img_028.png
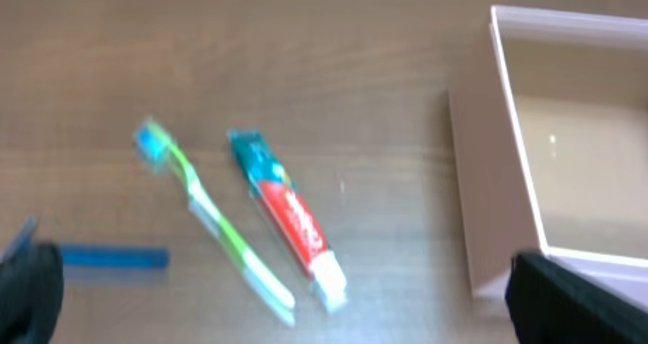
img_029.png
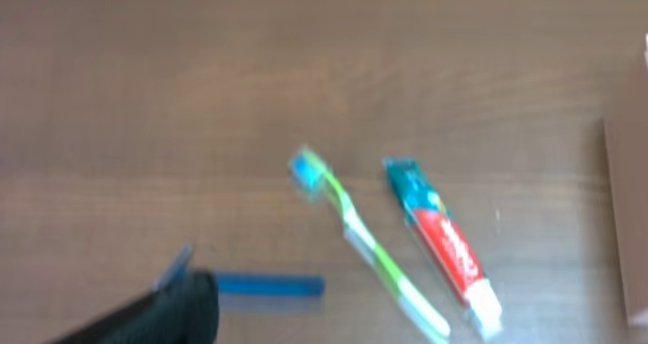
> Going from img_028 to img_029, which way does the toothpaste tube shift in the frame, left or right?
right
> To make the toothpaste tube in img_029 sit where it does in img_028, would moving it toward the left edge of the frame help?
yes
